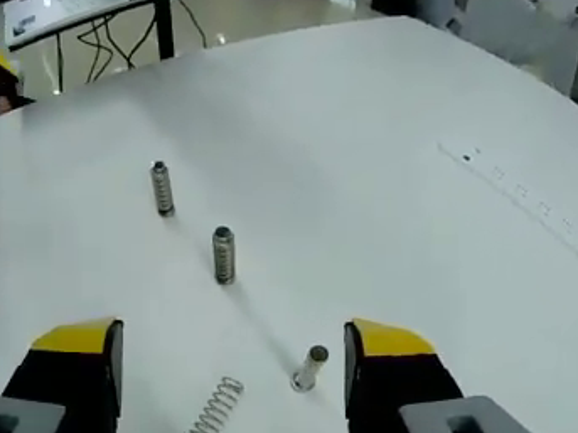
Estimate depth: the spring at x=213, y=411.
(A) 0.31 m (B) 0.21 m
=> (B) 0.21 m
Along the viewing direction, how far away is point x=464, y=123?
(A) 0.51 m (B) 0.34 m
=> (A) 0.51 m
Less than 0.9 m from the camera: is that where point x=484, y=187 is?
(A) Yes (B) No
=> (A) Yes
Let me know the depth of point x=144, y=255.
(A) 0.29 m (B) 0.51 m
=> (A) 0.29 m
